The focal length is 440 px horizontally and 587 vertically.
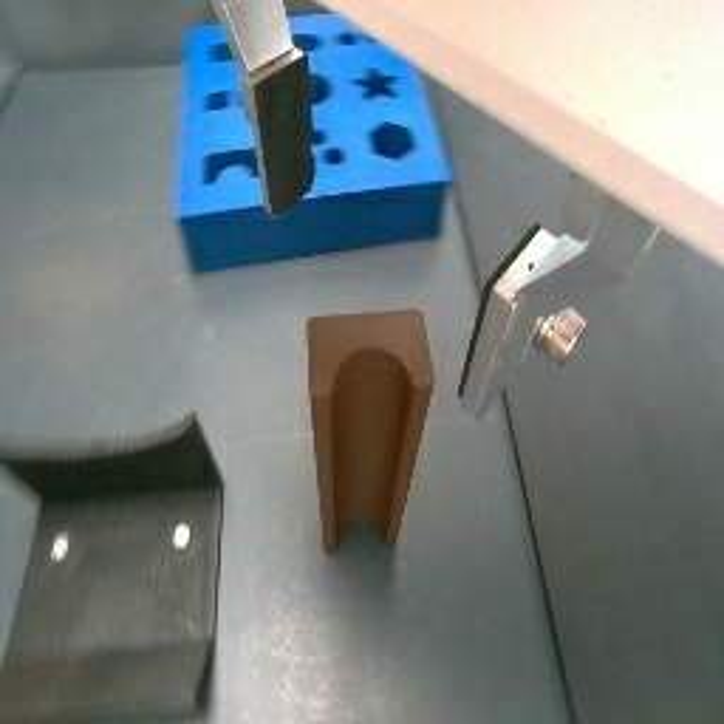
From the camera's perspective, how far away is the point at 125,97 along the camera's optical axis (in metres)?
0.502

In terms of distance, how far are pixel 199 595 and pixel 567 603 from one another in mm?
222

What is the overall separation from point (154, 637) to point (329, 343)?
0.613ft

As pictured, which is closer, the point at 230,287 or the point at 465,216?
the point at 230,287

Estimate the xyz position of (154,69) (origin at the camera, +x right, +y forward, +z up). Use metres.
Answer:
(-0.240, 0.527, 0.265)

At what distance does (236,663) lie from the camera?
0.259 metres

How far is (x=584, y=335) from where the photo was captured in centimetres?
29.6

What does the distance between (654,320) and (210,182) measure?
1.148 ft

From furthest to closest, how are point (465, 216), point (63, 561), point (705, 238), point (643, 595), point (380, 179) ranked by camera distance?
point (465, 216) > point (380, 179) > point (63, 561) > point (643, 595) > point (705, 238)

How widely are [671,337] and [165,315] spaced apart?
14.26 inches

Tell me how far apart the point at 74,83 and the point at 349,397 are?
524 mm

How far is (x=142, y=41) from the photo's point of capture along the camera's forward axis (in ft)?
1.690

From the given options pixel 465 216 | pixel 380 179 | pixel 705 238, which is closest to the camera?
pixel 705 238

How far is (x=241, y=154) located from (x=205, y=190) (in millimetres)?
48

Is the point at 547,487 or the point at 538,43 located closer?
the point at 538,43

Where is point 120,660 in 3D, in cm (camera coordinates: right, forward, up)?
(-13.1, 24.5, -12.6)

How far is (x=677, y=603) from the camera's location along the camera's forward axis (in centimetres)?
22.1

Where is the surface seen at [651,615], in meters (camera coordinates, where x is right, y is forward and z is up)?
(0.156, 0.228, -0.099)

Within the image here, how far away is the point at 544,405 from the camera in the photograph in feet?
0.999

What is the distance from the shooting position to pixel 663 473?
0.788 feet

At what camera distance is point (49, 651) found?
253mm

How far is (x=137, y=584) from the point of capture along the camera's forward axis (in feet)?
0.886

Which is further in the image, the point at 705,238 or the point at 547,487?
the point at 547,487
